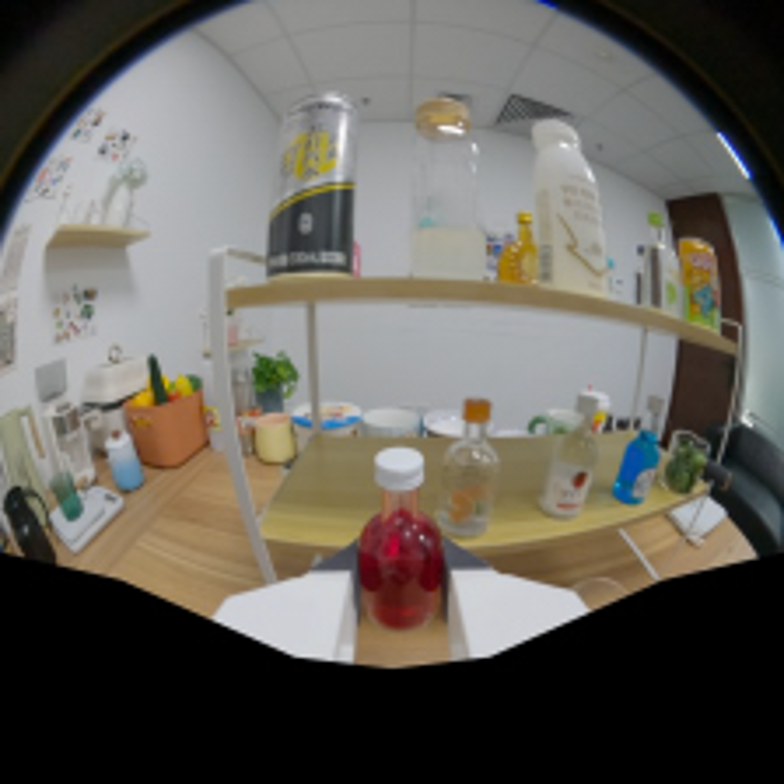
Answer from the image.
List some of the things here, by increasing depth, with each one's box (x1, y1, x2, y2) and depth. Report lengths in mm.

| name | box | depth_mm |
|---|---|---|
| black silver can | [266, 91, 357, 280] | 139 |
| white plastic bottle | [532, 119, 609, 298] | 142 |
| clear glass bottle | [413, 98, 486, 280] | 156 |
| clear glass bottle | [438, 399, 500, 539] | 182 |
| clear glass bottle | [539, 402, 606, 518] | 191 |
| blue bottle | [612, 430, 658, 504] | 195 |
| yellow glass bottle | [497, 214, 539, 284] | 259 |
| orange basket | [122, 392, 206, 469] | 508 |
| green potted plant | [252, 350, 301, 413] | 1317 |

